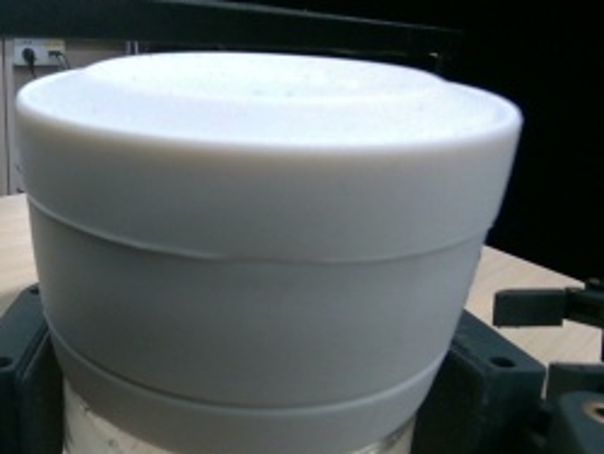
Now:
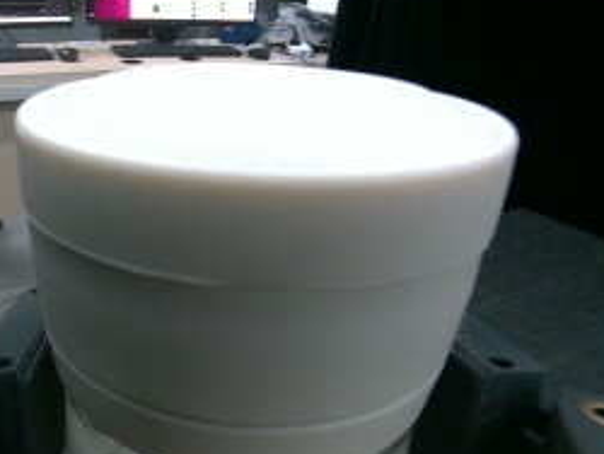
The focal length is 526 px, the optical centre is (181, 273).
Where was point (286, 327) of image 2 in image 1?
moved
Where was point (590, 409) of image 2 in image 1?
on the gripper
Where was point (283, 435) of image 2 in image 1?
moved
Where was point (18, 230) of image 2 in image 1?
out of view
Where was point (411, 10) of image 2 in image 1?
out of view
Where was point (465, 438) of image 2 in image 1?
on the gripper
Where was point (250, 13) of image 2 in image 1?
out of view
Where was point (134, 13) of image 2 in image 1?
out of view
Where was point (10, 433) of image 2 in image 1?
on the gripper
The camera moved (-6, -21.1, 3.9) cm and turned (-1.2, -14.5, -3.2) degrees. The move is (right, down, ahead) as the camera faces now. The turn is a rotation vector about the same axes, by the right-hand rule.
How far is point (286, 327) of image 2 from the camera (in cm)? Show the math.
Match in image 1: it moved, so can't triangulate
Depth ~ 5.0 cm
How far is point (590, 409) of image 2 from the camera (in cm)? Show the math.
Match in image 1: it moves with the camera, so can't triangulate
Depth ~ 6.6 cm
